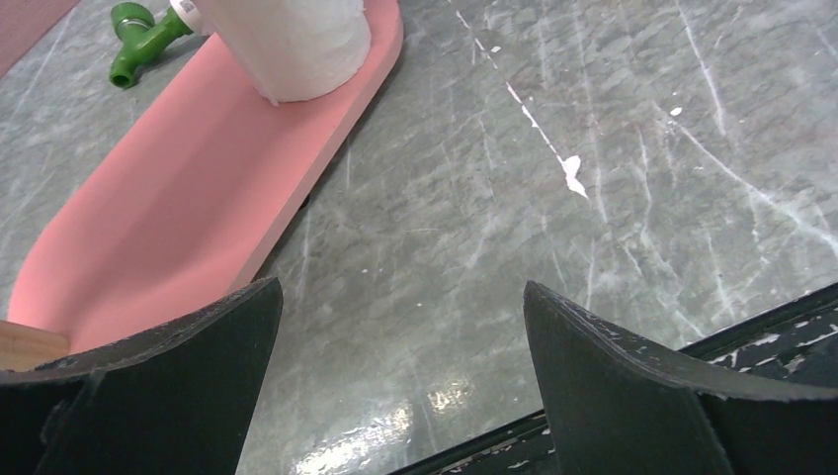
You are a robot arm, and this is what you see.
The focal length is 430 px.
After mirroring the image horizontally, which of the two has the smaller x coordinate, the wooden post located at x=33, y=346 or the plain white roll located at x=294, y=40?
Answer: The plain white roll.
If the wooden post located at x=33, y=346 drifted to the left in the image, would it gain clearance from the plain white roll located at x=294, y=40?
Answer: Yes.
